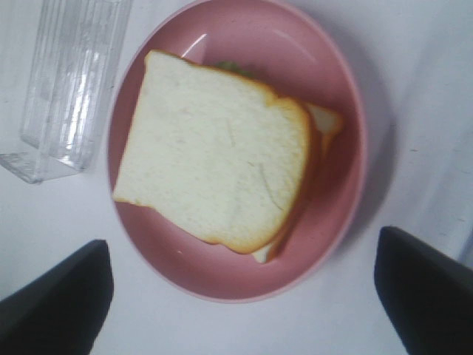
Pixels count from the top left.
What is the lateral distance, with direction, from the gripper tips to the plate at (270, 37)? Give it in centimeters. Right: 2.6 cm.
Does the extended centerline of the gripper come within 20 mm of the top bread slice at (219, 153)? Yes.
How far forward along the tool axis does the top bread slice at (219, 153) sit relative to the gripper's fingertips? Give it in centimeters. Approx. 11.2 cm.
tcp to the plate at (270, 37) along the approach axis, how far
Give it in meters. Approx. 0.162 m.
